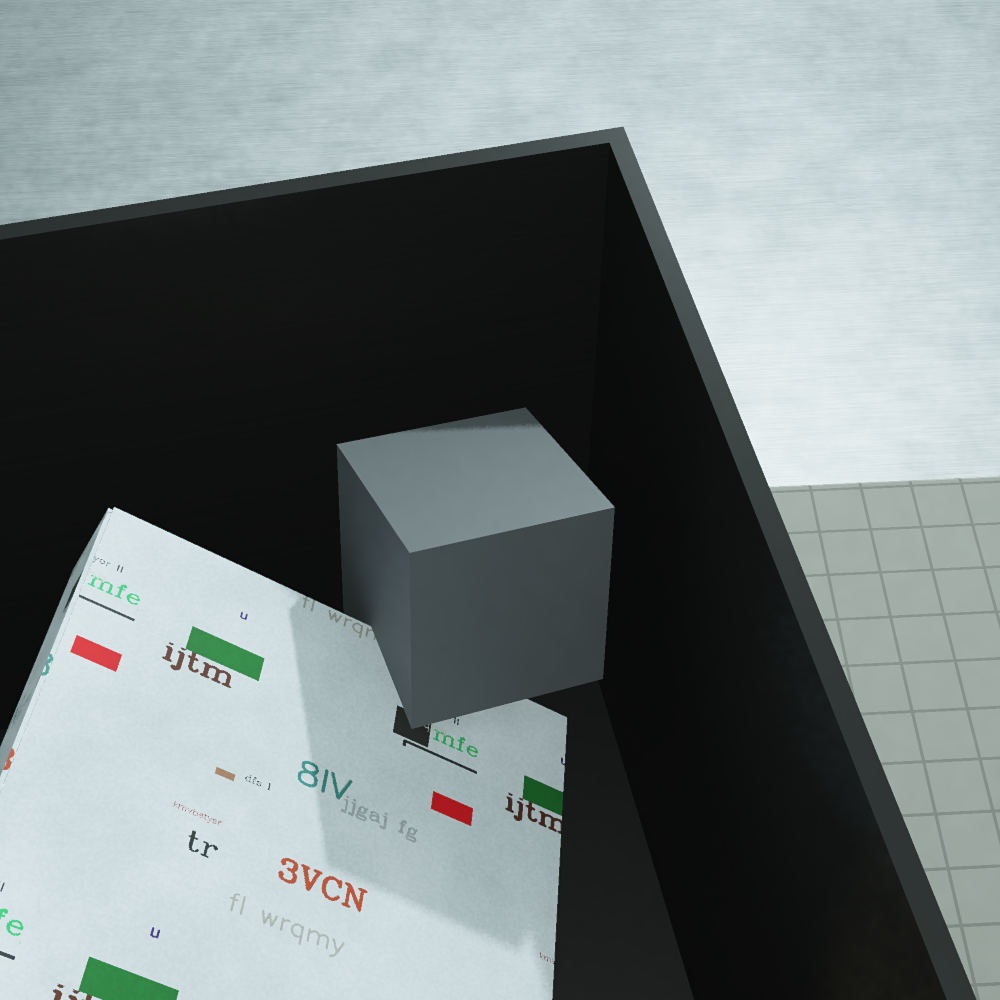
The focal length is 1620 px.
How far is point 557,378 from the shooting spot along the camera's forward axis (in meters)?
0.461

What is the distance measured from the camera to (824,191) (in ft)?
5.257

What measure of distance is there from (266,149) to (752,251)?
1.644ft

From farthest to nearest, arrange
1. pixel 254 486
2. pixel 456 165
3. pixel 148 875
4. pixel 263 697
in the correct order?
pixel 254 486 → pixel 456 165 → pixel 263 697 → pixel 148 875

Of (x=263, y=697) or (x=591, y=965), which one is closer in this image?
(x=263, y=697)

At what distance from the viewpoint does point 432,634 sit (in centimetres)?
34.9

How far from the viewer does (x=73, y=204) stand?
1.597 m

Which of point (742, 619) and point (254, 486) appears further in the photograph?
point (254, 486)

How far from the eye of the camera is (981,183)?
160.8cm

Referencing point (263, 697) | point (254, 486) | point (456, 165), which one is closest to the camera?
point (263, 697)

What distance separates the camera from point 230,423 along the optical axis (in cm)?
44.4

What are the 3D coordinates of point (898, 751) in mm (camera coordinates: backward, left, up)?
(-543, -134, -84)

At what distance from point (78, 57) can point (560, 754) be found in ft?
4.991

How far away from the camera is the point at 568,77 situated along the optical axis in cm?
170.5

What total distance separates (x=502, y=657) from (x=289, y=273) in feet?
0.375

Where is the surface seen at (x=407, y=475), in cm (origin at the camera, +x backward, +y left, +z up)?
(-36.1, 2.1, 0.5)

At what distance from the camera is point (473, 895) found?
338 millimetres

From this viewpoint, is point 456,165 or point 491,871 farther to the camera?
point 456,165

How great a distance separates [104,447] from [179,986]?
190 millimetres

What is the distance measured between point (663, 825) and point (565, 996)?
0.060m

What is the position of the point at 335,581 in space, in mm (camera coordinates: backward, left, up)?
(-517, 53, -26)

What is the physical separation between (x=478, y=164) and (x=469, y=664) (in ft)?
0.397

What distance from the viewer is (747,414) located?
1.436m
